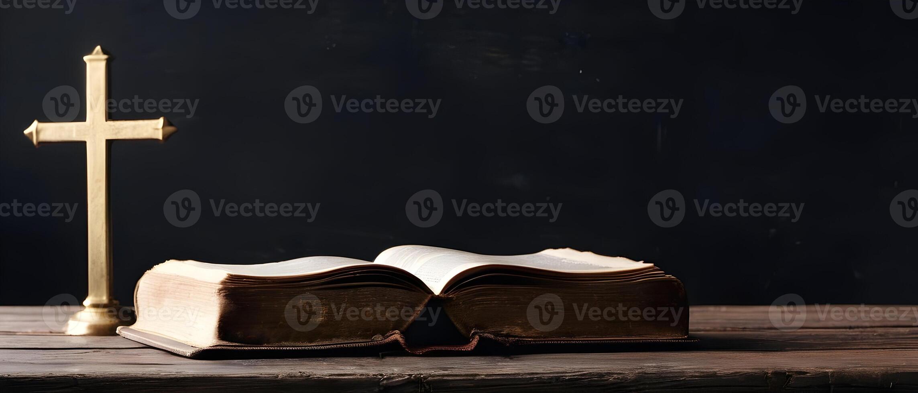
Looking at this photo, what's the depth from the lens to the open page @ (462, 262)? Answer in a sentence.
It's roughly 74.9 centimetres from the lens.

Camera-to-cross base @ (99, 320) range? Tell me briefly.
Around 79.6 centimetres.

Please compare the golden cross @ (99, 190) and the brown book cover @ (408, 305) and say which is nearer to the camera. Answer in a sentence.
That would be the brown book cover.

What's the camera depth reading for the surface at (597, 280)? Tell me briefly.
Approximately 72.8 centimetres.

